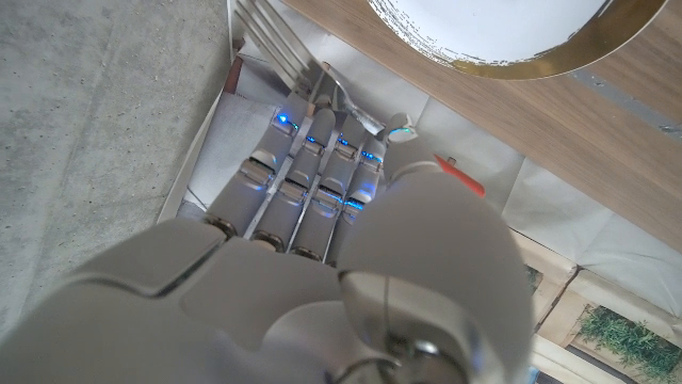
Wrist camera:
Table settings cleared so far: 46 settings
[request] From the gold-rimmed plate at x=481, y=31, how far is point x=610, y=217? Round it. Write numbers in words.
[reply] Fifty-five centimetres.
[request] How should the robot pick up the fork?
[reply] By the handle, away from the tines
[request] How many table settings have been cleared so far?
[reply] 46 settings
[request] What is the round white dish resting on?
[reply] A brown wood-look surface
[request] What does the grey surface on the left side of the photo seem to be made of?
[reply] Concrete
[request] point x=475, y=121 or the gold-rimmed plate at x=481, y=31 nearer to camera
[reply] The gold-rimmed plate at x=481, y=31.
